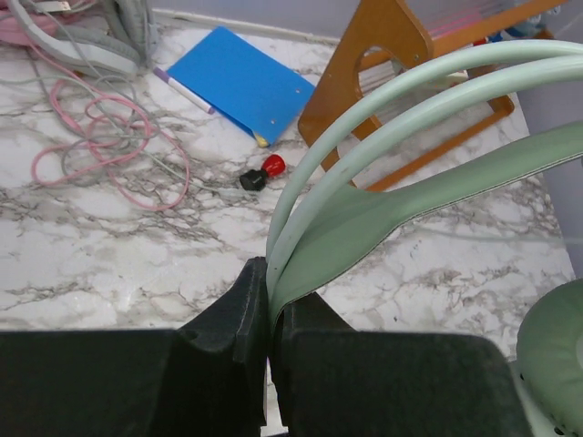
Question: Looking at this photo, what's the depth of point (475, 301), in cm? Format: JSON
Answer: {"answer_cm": 66.5}

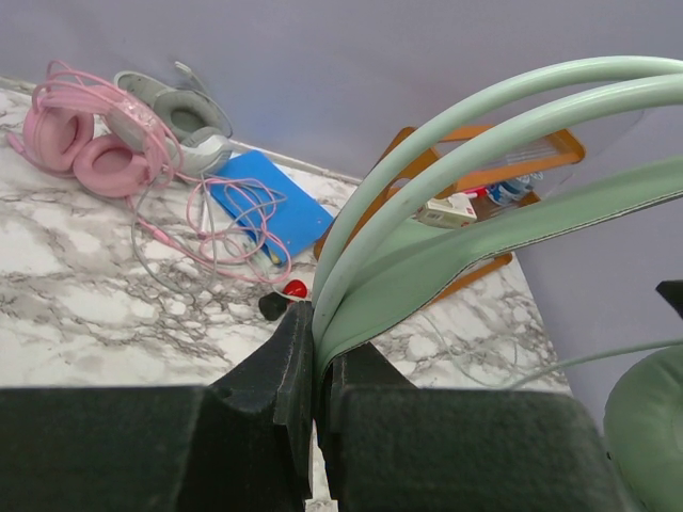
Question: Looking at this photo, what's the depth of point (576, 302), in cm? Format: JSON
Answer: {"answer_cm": 96.0}

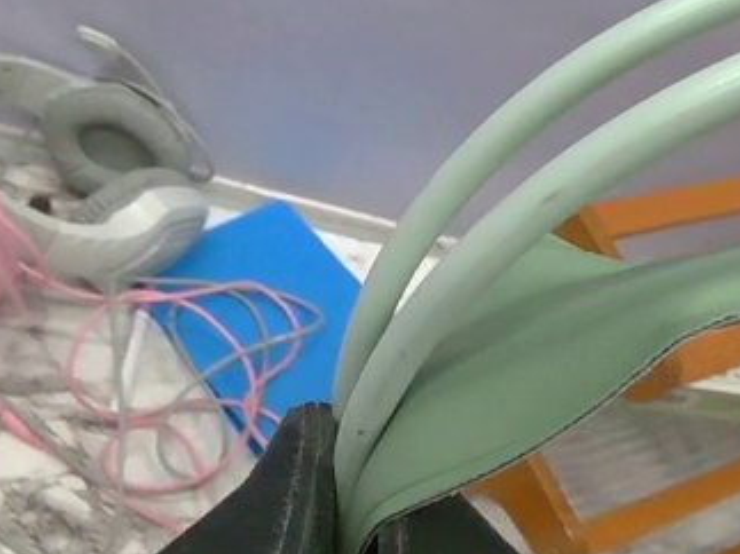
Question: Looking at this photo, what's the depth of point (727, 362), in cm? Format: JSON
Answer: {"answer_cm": 42.5}

